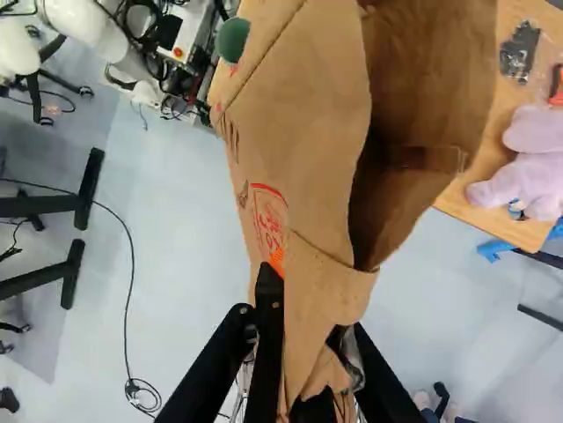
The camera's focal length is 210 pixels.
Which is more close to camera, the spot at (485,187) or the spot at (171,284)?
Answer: The spot at (485,187) is nearer the lens.
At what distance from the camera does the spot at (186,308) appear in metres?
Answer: I'd say 1.49 m.
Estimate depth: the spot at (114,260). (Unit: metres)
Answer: About 1.49 m from the camera.
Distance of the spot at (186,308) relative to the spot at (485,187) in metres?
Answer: About 1.71 m.
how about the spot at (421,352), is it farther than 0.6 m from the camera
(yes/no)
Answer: Yes.
